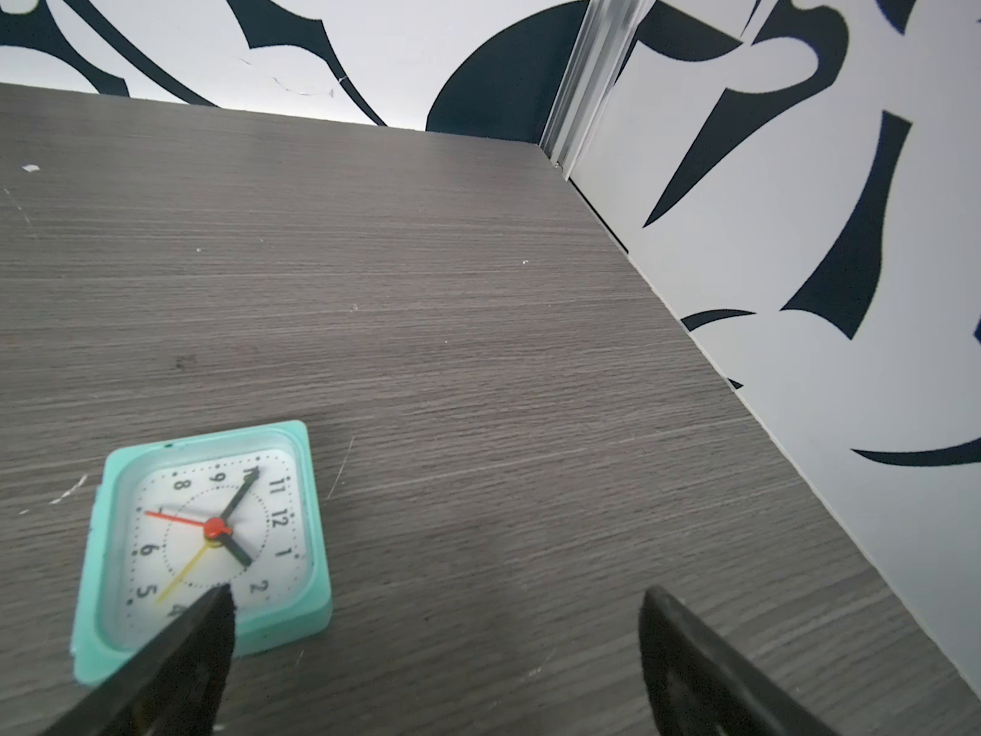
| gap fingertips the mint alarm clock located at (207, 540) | 76 millimeters |
